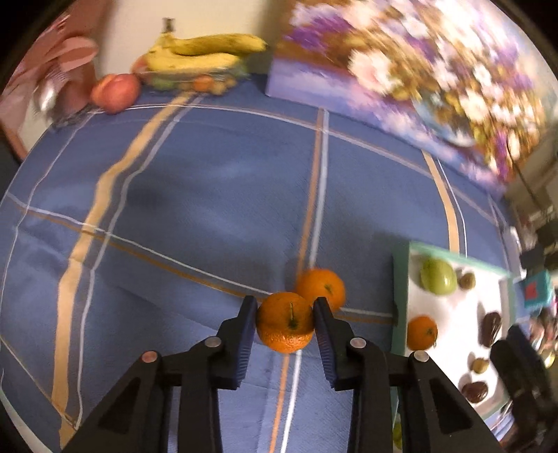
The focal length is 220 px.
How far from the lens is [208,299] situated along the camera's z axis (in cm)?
16.5

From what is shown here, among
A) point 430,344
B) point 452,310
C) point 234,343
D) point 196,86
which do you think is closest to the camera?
point 234,343

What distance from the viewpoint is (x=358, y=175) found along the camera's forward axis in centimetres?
23.9

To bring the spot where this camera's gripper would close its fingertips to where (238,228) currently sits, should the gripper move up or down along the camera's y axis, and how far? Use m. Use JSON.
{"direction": "up", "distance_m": 0.050}

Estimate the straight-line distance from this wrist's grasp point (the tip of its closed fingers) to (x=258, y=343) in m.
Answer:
0.057

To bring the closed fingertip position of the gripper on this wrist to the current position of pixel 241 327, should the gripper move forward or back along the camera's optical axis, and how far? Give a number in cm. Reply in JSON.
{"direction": "back", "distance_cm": 4.3}

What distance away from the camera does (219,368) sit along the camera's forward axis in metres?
0.067

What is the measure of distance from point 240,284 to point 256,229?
0.052 metres

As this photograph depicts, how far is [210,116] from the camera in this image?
243 mm

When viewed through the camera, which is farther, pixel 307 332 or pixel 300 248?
pixel 300 248

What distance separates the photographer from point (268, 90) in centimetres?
27.6

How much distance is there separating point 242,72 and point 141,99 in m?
0.187

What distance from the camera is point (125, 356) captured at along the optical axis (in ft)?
0.428

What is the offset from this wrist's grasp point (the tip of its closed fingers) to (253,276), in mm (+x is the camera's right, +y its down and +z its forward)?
(-24, -8, 48)

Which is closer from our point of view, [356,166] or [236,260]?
[236,260]

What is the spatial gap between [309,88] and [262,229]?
0.245 meters

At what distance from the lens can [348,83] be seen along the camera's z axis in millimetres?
246

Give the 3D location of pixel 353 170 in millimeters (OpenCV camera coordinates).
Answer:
(87, -90, 241)

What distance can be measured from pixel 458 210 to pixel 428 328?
0.229 meters

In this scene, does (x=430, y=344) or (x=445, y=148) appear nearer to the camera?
(x=430, y=344)

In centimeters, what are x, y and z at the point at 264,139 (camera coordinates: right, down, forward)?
(-2.1, -12.8, 23.7)

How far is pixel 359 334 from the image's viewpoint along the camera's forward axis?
0.572 feet

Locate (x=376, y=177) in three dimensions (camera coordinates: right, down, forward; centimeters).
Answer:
(12.0, -8.6, 24.4)

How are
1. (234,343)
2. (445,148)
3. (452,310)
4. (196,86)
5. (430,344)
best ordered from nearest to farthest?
(234,343), (430,344), (452,310), (196,86), (445,148)

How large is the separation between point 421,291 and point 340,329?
0.170m

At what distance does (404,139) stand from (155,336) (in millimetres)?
445

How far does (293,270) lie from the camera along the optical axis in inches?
7.36
